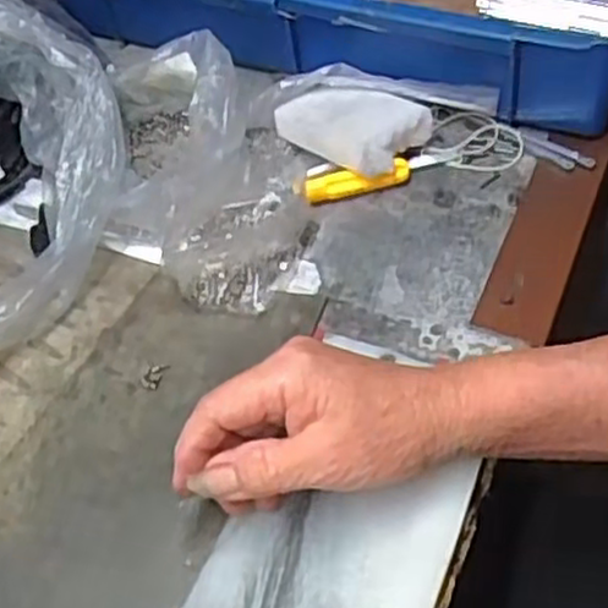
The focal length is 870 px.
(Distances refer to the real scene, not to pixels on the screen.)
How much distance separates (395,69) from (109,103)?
169 mm

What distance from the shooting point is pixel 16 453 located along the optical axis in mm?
427

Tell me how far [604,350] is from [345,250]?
164mm

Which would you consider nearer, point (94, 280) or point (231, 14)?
point (94, 280)

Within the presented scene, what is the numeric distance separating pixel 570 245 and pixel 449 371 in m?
0.129

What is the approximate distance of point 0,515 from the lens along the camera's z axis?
1.337 feet

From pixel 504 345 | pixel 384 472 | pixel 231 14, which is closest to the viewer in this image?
pixel 384 472

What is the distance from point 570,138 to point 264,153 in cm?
18.4

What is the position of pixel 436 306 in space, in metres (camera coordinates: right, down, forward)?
(0.069, 0.001, 0.449)

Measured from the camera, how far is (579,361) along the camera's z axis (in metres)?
0.359

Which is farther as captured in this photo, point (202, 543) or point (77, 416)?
point (77, 416)

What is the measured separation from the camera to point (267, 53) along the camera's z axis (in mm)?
562

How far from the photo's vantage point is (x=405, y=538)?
37.1cm

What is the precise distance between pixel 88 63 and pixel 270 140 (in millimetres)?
119

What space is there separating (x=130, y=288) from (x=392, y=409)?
7.70 inches

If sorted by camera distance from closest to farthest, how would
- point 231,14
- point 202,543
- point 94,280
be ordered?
1. point 202,543
2. point 94,280
3. point 231,14

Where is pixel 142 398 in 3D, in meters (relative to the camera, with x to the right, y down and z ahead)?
(-0.078, 0.045, 0.436)

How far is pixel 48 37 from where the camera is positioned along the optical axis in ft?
1.620

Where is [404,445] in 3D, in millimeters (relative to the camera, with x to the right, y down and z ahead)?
(40, 55, 344)

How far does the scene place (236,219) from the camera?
49.4 cm

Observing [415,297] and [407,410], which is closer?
[407,410]

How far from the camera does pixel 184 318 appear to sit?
0.463m

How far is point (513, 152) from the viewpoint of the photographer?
50.6 cm
